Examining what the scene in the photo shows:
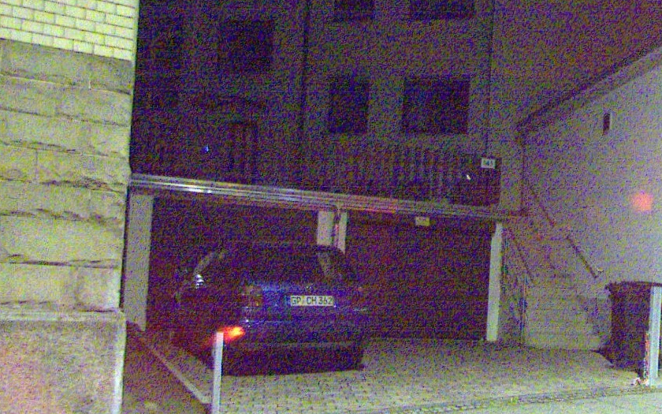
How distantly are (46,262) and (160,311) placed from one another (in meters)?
6.85

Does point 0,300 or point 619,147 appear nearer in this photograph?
point 0,300

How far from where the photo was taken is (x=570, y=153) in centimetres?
1332

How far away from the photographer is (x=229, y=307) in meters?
8.08

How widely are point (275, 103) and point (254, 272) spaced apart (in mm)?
11945

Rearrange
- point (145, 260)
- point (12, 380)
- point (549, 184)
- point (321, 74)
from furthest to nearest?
point (321, 74), point (549, 184), point (145, 260), point (12, 380)

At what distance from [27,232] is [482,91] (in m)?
13.7

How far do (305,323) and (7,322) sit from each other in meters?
3.17

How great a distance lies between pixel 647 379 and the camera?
7651mm

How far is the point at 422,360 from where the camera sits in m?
9.16

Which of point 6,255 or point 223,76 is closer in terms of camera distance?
point 6,255

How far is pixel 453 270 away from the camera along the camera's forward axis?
13429 millimetres

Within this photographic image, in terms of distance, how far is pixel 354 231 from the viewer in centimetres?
1311

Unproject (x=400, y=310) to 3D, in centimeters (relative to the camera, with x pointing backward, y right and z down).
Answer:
(-1322, 121, 170)

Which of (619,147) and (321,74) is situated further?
(321,74)

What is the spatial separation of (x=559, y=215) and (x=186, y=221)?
21.1 ft

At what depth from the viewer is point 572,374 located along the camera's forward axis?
27.0 ft

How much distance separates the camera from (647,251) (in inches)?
399

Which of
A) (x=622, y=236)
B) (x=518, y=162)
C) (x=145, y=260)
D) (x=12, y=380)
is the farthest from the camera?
(x=518, y=162)

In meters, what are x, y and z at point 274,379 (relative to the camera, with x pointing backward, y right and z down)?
(-8.02, -0.54, 1.68)

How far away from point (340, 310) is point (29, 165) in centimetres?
364

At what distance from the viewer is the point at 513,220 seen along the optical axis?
51.0ft

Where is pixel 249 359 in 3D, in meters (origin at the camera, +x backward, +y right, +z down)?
(-9.21, -0.90, 1.71)
